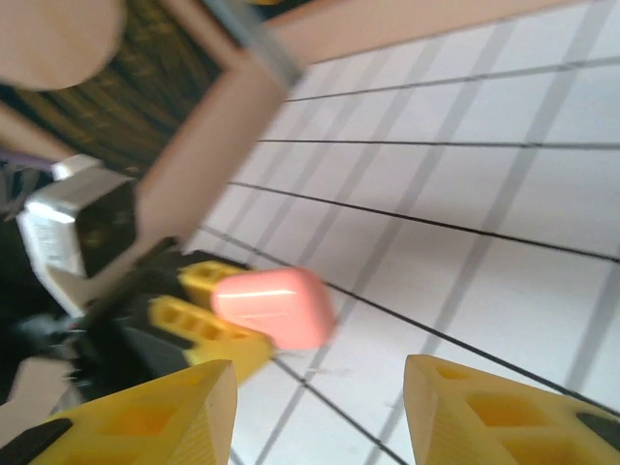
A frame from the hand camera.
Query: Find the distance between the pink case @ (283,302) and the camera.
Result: Close to 17.4 cm.
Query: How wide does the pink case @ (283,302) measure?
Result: I'd say 3.8 cm.
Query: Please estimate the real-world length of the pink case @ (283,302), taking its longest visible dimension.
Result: I'd say 5.5 cm.
